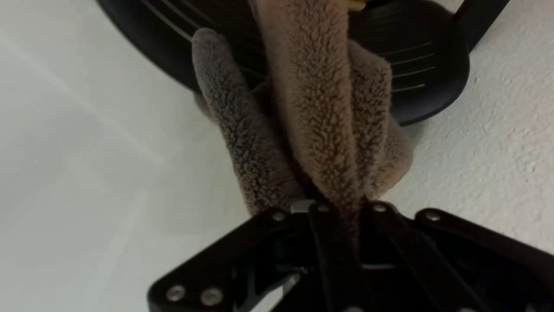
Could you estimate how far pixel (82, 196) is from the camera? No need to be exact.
95 centimeters

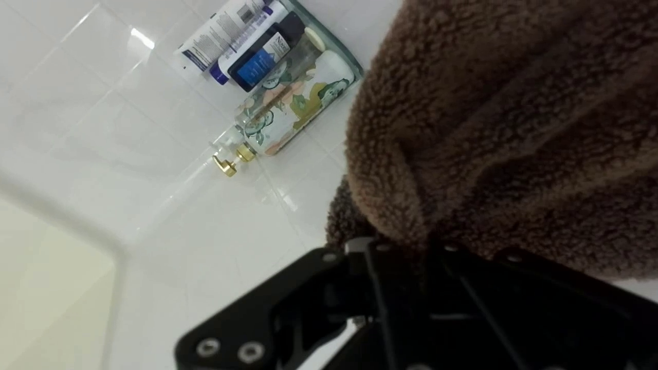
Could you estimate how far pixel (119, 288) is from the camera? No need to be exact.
79 centimeters

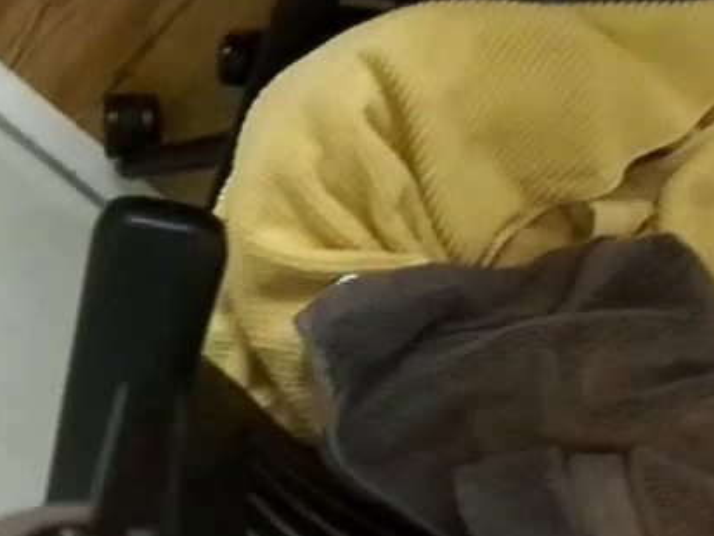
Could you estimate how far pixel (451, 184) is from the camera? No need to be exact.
76 centimeters

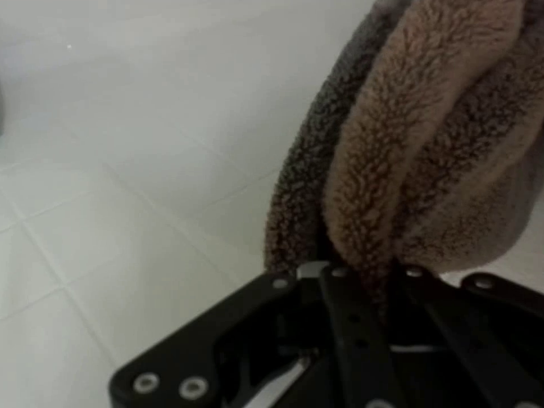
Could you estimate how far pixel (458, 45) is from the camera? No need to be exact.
11 centimeters

